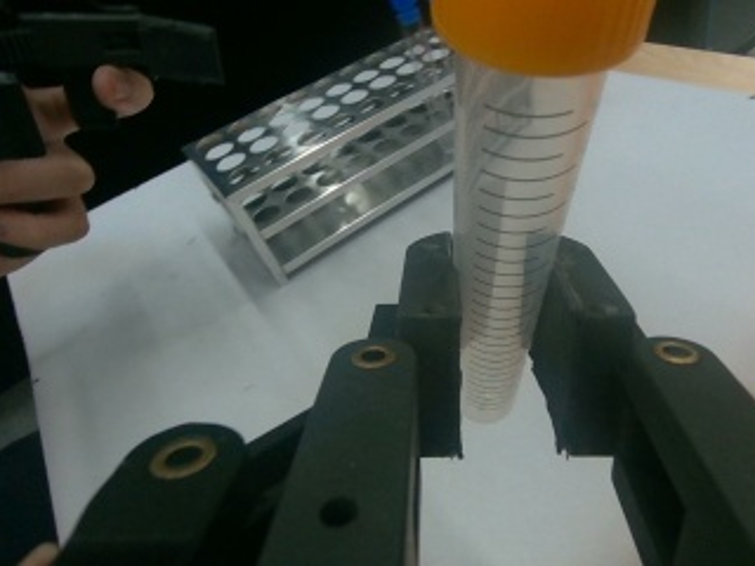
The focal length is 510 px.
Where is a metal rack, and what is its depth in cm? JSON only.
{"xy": [338, 152], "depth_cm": 34.7}
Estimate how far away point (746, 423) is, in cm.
5.9
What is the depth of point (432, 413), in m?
0.081
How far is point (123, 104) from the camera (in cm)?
23.7
